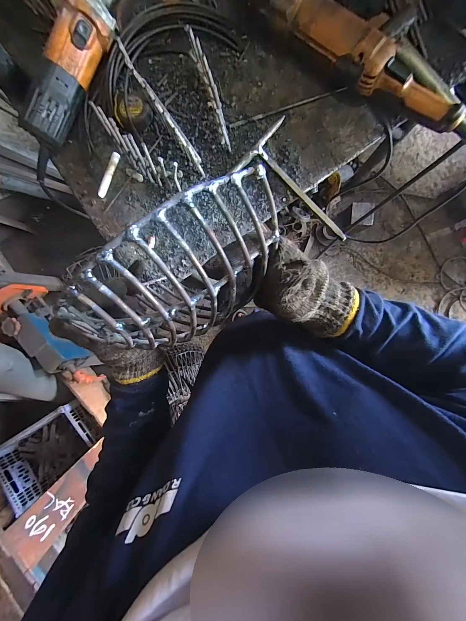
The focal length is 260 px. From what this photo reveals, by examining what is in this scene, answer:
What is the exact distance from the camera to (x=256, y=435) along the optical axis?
22.3 cm

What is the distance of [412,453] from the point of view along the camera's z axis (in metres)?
0.17

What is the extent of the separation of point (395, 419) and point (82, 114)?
0.60m

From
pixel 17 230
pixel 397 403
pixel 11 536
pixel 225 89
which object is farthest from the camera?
pixel 17 230

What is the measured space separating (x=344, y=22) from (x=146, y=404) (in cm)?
58.5

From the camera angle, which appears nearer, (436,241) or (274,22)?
(274,22)

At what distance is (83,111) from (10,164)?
2.506ft

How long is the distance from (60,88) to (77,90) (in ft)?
0.08

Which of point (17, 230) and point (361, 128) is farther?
point (17, 230)

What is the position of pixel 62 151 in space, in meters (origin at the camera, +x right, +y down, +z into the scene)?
(-0.293, -0.273, 0.447)

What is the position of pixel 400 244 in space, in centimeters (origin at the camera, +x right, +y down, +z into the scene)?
(81.5, -32.1, 126.0)

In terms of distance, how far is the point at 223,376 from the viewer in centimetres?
29.8

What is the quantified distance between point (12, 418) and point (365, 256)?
204.2cm

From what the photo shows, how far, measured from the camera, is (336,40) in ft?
1.19

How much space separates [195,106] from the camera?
1.437ft

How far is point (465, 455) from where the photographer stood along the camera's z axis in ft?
0.51

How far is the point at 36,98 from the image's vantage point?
1.278 feet

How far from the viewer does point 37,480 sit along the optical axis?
4.038 feet

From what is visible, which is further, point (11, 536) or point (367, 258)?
point (367, 258)

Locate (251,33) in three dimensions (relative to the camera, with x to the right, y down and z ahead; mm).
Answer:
(30, -459, 429)

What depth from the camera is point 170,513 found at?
182 mm

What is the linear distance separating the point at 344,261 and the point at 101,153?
3.739 feet

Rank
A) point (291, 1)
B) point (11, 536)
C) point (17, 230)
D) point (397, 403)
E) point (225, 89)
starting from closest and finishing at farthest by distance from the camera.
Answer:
point (397, 403), point (291, 1), point (225, 89), point (11, 536), point (17, 230)
